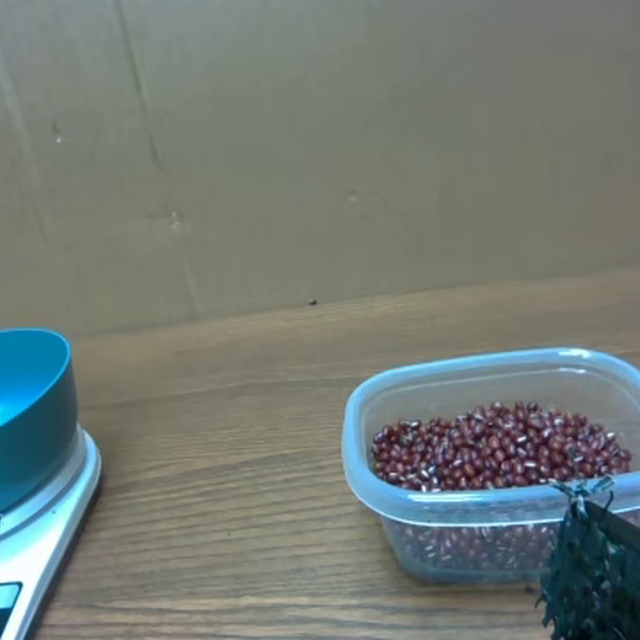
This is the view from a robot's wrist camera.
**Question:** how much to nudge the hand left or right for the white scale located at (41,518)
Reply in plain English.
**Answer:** 15.0 centimeters to the left, more or less.

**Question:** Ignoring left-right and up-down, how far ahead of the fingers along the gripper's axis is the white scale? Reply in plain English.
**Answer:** Something like 20.2 centimeters.

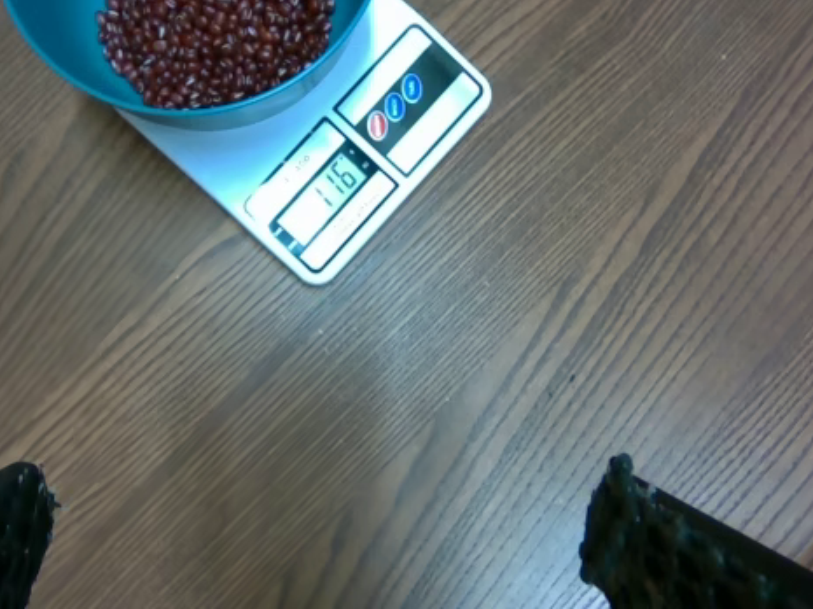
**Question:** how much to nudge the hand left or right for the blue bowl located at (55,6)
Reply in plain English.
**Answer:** 12.7 centimeters to the left, more or less.

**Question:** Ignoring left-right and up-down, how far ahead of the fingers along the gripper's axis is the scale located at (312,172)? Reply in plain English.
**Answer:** Something like 23.8 centimeters.

